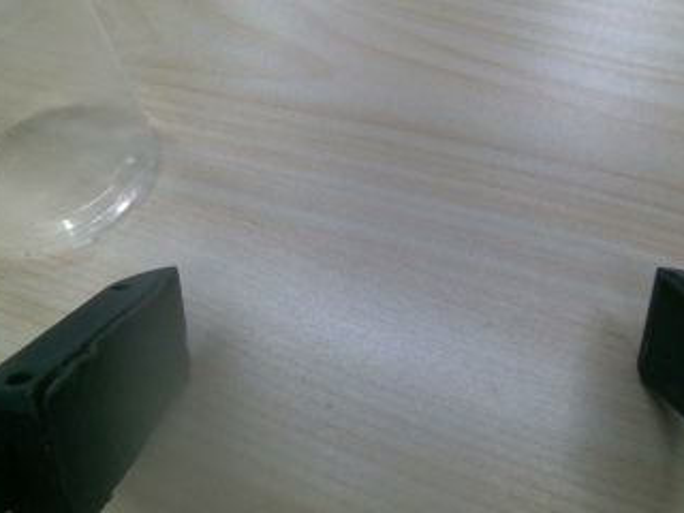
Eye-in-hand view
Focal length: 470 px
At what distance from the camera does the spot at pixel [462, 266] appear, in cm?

10.6 cm.

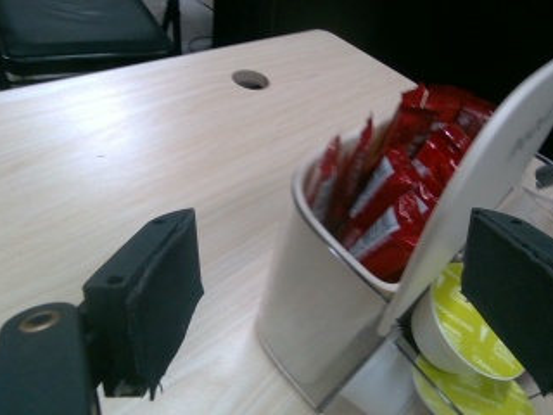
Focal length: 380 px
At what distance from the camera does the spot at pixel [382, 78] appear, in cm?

57.8 cm.

